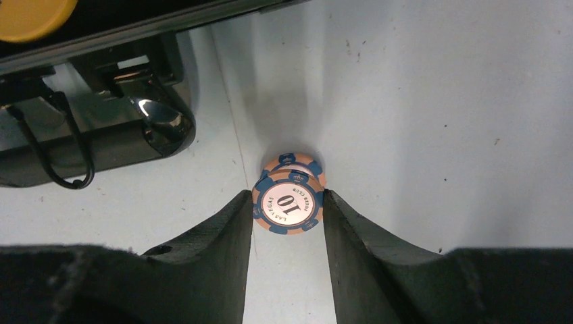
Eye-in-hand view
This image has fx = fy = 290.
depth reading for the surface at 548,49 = 148 mm
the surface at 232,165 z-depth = 177 mm
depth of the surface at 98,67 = 107 mm
